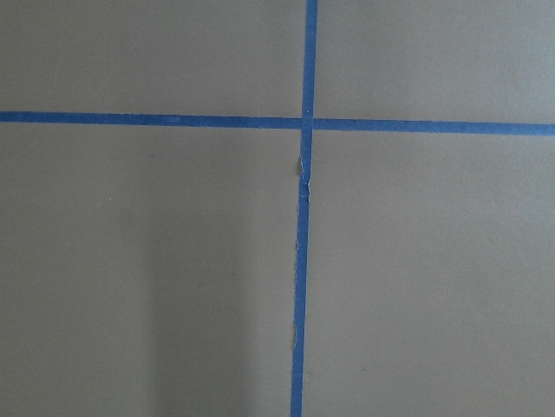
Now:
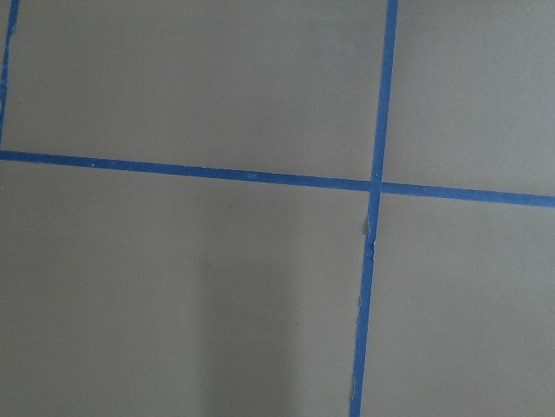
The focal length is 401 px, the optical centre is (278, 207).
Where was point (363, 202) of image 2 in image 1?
[295, 141]
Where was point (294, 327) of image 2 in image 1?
[230, 278]
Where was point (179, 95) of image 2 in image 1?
[88, 35]
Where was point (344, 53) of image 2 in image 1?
out of view
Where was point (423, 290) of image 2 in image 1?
[362, 229]
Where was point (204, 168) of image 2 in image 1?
[121, 115]
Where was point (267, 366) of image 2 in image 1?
[205, 321]
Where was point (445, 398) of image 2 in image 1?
[389, 337]
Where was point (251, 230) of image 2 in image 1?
[178, 179]
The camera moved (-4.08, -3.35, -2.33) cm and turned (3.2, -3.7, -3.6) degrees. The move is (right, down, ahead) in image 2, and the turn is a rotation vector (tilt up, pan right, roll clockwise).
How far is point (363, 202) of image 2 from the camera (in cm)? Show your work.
Same point in image 1: (295, 141)
Lens distortion: small
With the camera's turn undone = (295, 141) rotated by (-3.2, 3.7, 3.6) degrees = (324, 166)
Parallax in x = 324 - 363 = -39 px
Pixels from centre = 324 - 278 = 46 px
Depth = (focal length * move right - pixels from centre * move ahead) / parallax = (401 * (-4.08) - 46 * (-2.33)) / (-39) = (-1636.08 - (-107.18)) / (-39) = -1528.9 / (-39) = 39.2 cm
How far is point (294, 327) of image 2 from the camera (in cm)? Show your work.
Same point in image 1: (230, 278)
Lens distortion: small
With the camera's turn undone = (230, 278) rotated by (-3.2, 3.7, 3.6) degrees = (251, 298)
Parallax in x = 251 - 294 = -43 px
Pixels from centre = 251 - 278 = -27 px
Depth = (focal length * move right - pixels from centre * move ahead) / parallax = (401 * (-4.08) - (-27) * (-2.33)) / (-43) = (-1636.08 - 62.91) / (-43) = -1698.99 / (-43) = 39.5 cm
